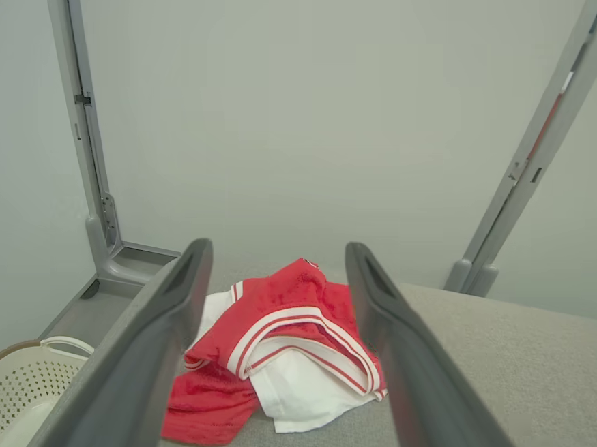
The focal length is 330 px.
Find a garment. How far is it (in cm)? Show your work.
Position in the image: (279, 356)
Endpoints: (229, 291), (283, 432)
Size in pixels = sqrt((283 - 229)**2 + (432 - 291)**2) = 151 px
Actual size ~ 16.6 cm
Distance = focal length * actual size / size in pixels = 330 * 16.6 / 151 = 36.3 cm
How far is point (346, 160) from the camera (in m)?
0.765
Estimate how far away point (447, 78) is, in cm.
64.4
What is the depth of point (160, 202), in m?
0.921
